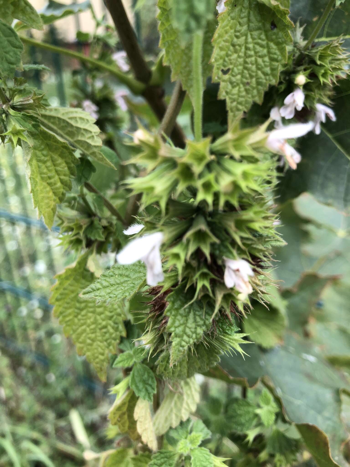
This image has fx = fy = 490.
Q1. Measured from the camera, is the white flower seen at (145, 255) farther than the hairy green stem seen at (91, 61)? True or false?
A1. false

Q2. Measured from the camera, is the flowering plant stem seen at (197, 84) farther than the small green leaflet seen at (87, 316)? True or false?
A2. false

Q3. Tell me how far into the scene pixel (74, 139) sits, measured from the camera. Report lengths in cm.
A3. Roughly 15.4 cm from the viewpoint.

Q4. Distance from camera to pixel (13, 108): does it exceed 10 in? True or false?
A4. false

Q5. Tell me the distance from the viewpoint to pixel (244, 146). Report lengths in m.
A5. Estimated at 0.113 m.

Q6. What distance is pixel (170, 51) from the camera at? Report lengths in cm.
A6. Looks like 14.8 cm.

